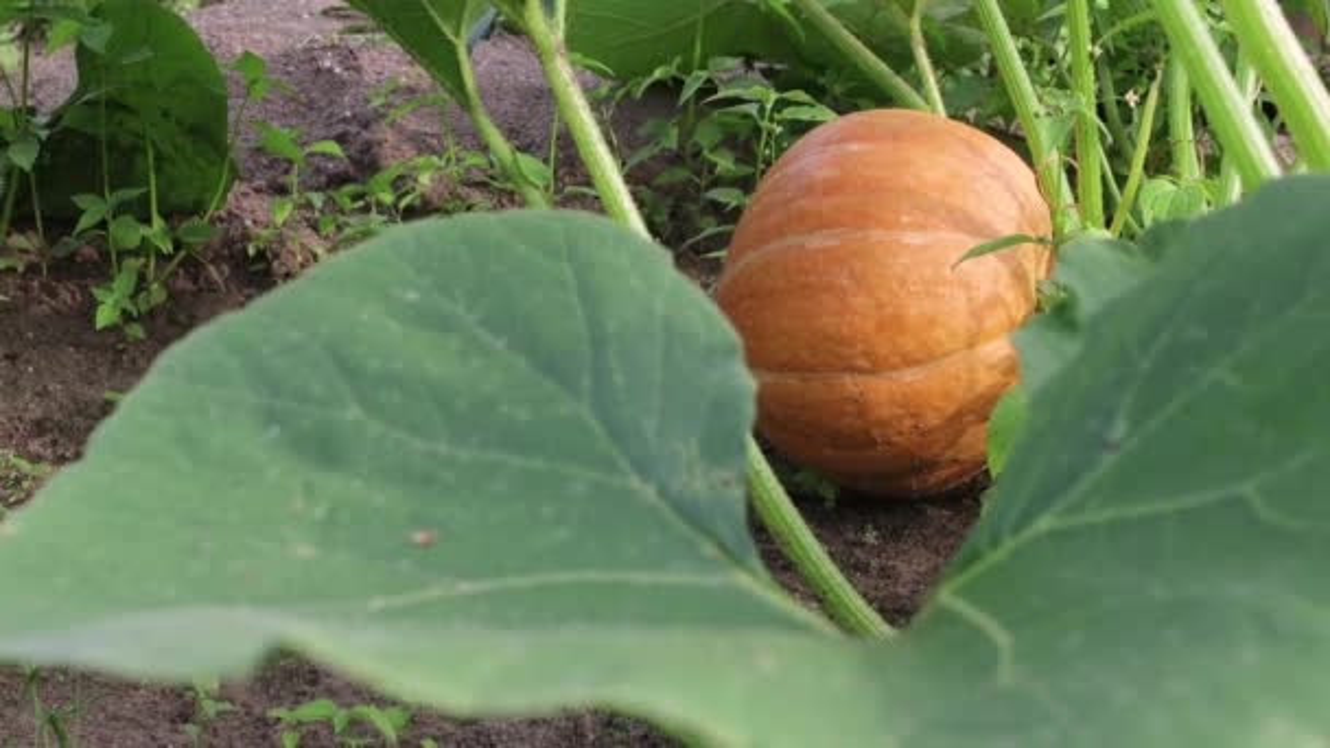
Q1. Now find how far the pumpkin located at (887, 298) is from the green vine stem located at (808, 552). [metres] A rough figure will do.
A1. about 0.3 m

Q2. Which one is more distant from the lens: the pumpkin located at (887, 298) or the green vine stem located at (808, 552)?
A2. the pumpkin

Q3. Quick check: the pumpkin located at (887, 298) wider than 0.4 m? Yes or no?
A3. no

